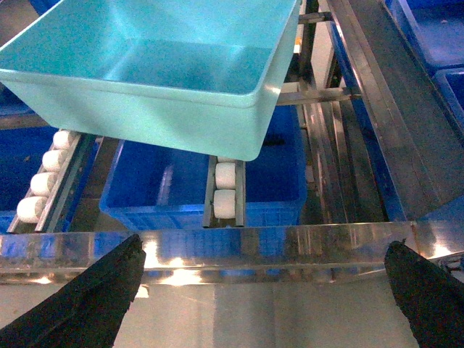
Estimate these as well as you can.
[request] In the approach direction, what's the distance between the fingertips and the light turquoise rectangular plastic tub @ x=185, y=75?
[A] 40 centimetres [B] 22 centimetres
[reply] [A]
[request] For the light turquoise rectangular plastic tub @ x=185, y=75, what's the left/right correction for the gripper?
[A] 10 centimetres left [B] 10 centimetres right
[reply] [A]
